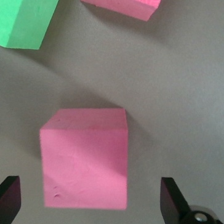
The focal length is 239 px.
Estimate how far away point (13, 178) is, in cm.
14.4
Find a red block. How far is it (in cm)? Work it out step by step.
Location: (85, 158)
Opposite edges: (42, 158), (127, 158)
Span in the image = 127 - 42 = 85 px
Real span ≈ 5.9 cm
Depth = focal length × real span / span in the image = 239 × 5.9 / 85 = 16.6 cm
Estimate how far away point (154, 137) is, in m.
0.217
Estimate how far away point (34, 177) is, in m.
0.233
